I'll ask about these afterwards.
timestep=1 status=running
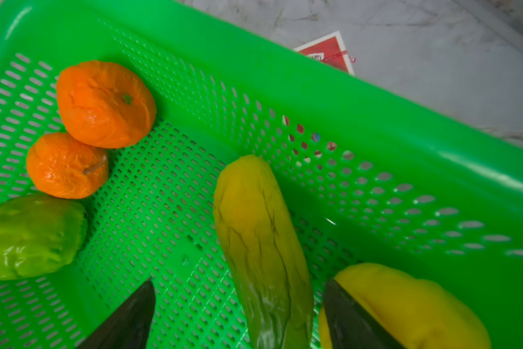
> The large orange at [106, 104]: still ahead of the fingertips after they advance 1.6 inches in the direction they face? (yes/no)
Yes.
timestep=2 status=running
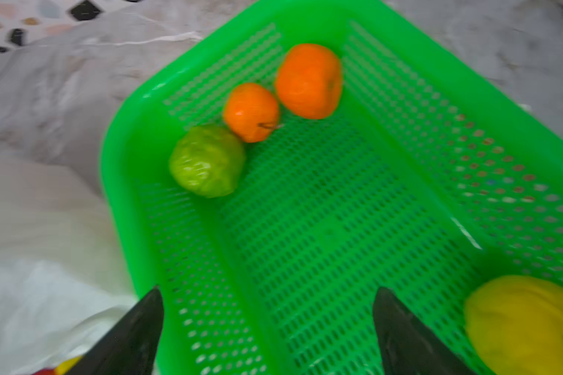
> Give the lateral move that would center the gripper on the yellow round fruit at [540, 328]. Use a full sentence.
The sideways correction needed to align the end effector with the yellow round fruit at [540, 328] is 6 inches to the right.
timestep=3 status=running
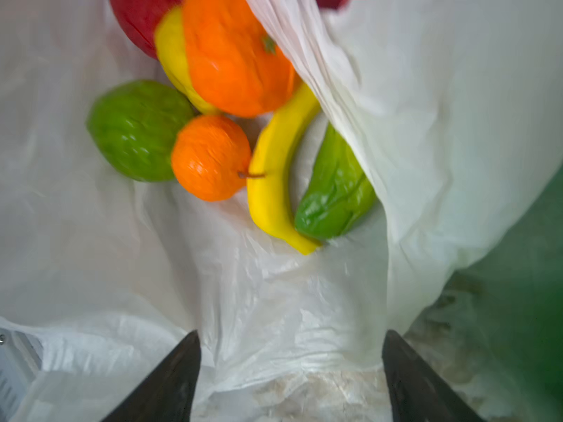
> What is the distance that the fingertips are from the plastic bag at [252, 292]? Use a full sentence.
The plastic bag at [252, 292] is located 4 inches from the end effector's fingertips.
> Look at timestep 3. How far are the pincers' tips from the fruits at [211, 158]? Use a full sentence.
The gap between the jaw tips and the fruits at [211, 158] is about 4 inches.
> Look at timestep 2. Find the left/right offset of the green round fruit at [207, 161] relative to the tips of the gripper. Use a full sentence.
Compared with the fingertips, the green round fruit at [207, 161] sits off to the side by 2 inches to the left.
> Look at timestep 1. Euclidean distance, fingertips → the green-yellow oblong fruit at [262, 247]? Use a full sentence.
The green-yellow oblong fruit at [262, 247] lies roughly 1 inch from the fingertips.
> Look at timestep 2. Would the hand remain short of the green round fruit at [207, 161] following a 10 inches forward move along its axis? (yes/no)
No.
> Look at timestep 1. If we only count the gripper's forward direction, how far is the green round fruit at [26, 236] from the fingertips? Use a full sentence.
Counting only the direction the gripper points, the green round fruit at [26, 236] is ahead of the jaw tips by 2 inches.
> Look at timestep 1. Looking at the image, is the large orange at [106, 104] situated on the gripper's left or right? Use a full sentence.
Aligning the TCP with the large orange at [106, 104] requires a shift to the left.
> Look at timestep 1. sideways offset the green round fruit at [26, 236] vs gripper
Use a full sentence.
The off-center distance of the green round fruit at [26, 236] from the gripper centerline is 6 inches to the left.
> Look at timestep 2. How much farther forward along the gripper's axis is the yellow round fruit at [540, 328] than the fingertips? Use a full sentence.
Counting only the direction the gripper points, the yellow round fruit at [540, 328] is ahead of the jaw tips by 1 inch.
